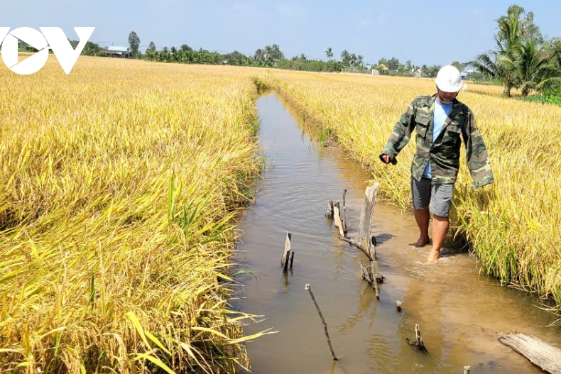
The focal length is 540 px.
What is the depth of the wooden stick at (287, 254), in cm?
388.7
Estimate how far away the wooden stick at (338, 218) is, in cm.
471.1
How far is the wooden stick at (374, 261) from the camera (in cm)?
374.0
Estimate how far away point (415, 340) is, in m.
2.848
